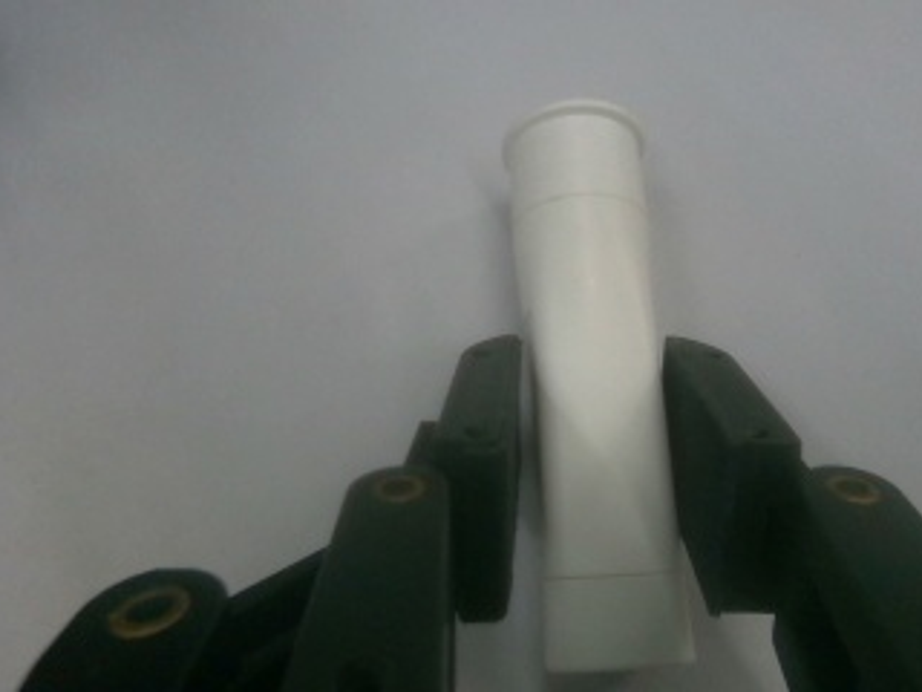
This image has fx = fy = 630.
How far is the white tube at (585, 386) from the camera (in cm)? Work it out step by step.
Actual size ≈ 1.5 cm
Edge pixels: (541, 390), (658, 381)
Size in the image = √((658 − 541)² + (390 − 381)²) = 117 px
Distance = focal length × actual size / size in the image = 630 × 1.5 / 117 = 8.1 cm
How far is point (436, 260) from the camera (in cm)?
12.5
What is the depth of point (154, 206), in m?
0.130
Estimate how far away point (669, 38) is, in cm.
14.8
